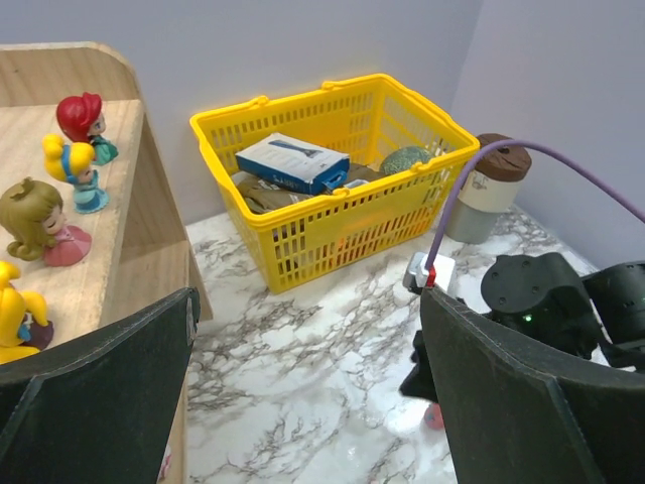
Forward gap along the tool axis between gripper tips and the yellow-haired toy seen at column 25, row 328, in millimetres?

Around 17 millimetres to go.

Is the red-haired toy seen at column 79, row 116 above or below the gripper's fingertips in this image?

The red-haired toy seen at column 79, row 116 appears above the gripper's fingertips in the image.

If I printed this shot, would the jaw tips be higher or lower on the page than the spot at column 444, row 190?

In the shot, the jaw tips appear lower than the spot at column 444, row 190.

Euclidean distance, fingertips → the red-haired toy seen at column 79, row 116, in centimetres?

Around 26 centimetres to the red-haired toy seen at column 79, row 116.

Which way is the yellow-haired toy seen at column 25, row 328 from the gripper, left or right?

Left, I think.

